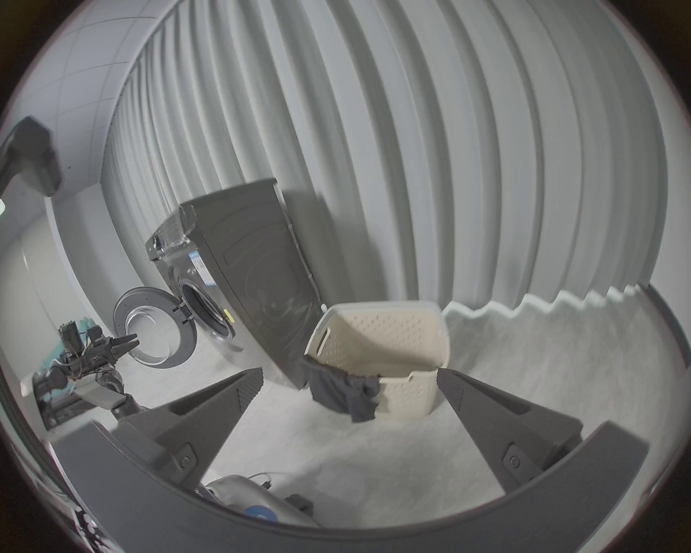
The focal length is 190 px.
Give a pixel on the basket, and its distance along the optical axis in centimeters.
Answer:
(407, 396), 42.3 centimeters

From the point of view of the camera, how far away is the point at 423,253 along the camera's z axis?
0.80 meters

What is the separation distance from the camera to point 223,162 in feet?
2.71

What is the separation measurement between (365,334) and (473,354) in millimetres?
481

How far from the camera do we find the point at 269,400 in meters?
0.73

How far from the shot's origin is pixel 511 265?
2.111 feet

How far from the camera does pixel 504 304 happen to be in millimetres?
746

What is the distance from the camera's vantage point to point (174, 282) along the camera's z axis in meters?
0.66

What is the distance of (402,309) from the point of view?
0.58 meters

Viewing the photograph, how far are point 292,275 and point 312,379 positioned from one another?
16.49 inches

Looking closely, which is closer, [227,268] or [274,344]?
[227,268]

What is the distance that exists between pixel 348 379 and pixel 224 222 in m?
0.55

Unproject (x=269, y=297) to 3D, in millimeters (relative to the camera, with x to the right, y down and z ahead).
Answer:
(-268, 76, 629)

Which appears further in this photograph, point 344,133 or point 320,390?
point 344,133

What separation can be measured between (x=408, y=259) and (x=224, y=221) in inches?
29.05

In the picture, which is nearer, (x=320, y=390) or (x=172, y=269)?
(x=320, y=390)

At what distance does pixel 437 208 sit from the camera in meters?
0.64

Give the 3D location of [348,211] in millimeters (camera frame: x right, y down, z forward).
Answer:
(15, -284, 803)
